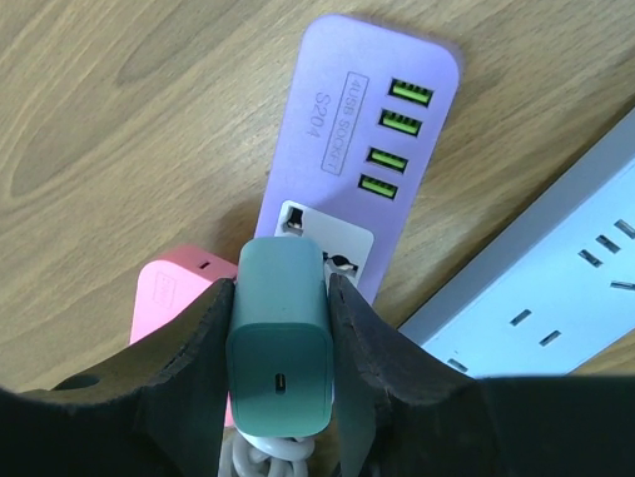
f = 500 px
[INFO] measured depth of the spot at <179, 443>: 8.5 cm
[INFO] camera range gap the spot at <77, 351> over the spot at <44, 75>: 6.6 cm
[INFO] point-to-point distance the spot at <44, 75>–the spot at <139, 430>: 20.5 cm
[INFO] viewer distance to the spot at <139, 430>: 6.5 cm
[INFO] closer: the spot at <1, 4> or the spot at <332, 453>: the spot at <1, 4>
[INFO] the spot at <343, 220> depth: 16.6 cm
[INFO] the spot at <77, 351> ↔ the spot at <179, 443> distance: 23.0 cm
